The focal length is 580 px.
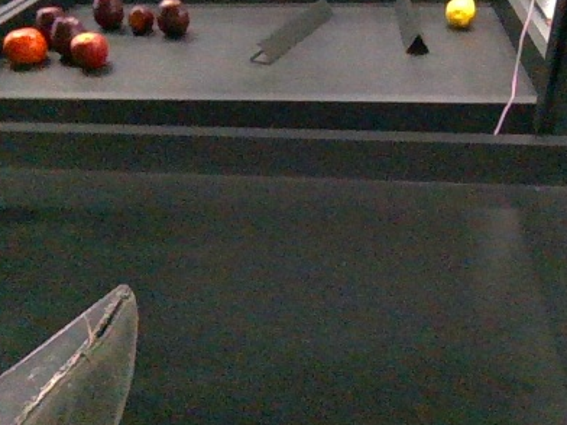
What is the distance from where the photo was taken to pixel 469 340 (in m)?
0.58

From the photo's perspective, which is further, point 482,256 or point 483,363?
point 482,256

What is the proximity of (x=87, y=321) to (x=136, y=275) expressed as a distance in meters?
0.62

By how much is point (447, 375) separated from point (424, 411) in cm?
4.9

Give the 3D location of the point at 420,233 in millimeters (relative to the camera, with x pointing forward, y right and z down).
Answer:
(718, 173, 26)

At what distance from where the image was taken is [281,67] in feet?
3.75

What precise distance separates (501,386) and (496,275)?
15.9 cm

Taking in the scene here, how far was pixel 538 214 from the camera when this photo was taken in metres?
0.73

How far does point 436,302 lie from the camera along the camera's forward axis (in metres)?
0.63

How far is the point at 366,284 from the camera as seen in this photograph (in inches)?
25.75

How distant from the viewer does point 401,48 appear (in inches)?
46.73

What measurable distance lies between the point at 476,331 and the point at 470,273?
0.290ft

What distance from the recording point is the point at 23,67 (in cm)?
121.5

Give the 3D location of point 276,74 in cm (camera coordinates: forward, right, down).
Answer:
(111.7, -1.2, -27.0)

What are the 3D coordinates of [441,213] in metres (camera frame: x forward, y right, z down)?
(0.746, 0.208, 0.001)

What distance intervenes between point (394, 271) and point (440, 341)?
11.3 cm

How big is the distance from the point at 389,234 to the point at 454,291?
0.12 meters

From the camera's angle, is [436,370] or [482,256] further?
[482,256]

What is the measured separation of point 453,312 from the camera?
2.012ft

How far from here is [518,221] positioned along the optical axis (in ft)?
2.36
